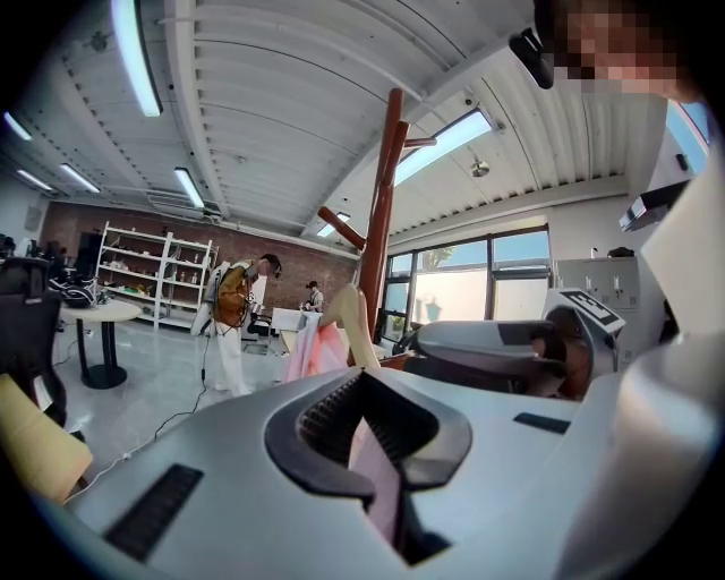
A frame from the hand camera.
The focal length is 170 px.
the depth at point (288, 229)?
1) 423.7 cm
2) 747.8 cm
1
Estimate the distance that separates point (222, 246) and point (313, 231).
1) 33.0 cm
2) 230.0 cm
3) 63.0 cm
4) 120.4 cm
2
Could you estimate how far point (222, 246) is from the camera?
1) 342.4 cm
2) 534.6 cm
1
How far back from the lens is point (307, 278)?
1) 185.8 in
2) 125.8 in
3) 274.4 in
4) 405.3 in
1
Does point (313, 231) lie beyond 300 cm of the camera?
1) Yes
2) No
1
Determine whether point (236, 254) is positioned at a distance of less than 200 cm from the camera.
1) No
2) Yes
1
